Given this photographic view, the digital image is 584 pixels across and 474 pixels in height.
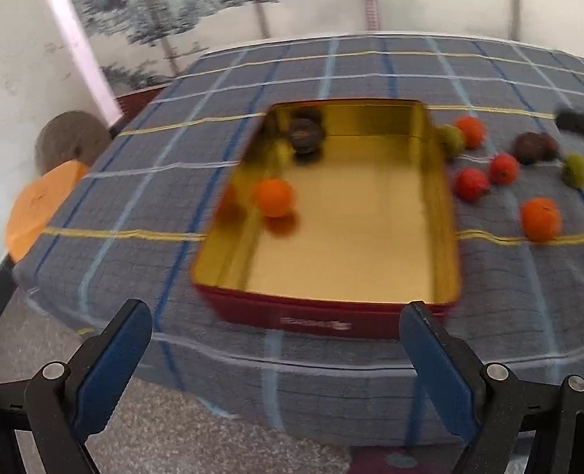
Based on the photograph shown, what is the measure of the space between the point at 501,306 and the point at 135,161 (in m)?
0.47

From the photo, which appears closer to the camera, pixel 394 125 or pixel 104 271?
pixel 104 271

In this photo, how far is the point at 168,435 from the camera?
0.72 metres

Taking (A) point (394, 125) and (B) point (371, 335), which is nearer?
(B) point (371, 335)

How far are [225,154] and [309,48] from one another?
0.37 metres

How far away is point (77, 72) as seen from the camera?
134.0 cm

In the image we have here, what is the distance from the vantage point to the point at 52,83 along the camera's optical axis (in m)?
1.20

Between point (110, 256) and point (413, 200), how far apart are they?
31.0 cm

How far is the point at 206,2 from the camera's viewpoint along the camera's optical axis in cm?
106.2

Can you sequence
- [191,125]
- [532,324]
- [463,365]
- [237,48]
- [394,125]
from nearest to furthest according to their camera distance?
1. [463,365]
2. [532,324]
3. [394,125]
4. [191,125]
5. [237,48]

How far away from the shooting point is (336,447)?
661 mm

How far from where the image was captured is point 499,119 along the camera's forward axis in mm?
341

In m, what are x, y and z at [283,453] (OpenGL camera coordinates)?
(-0.013, -0.534, -0.670)

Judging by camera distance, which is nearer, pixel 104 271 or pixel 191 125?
pixel 104 271

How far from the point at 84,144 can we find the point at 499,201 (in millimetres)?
1765

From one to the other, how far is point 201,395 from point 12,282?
154.6 cm

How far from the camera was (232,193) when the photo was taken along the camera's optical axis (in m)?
0.27

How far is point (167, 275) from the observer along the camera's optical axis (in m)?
0.28

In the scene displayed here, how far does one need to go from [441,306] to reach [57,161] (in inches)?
66.54

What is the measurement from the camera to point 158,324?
25.3 centimetres

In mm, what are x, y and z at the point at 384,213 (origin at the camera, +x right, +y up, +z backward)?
(83, 20, -284)

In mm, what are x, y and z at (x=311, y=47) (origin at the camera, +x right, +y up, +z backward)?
(44, 393, -594)

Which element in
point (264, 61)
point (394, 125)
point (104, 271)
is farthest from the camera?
point (264, 61)
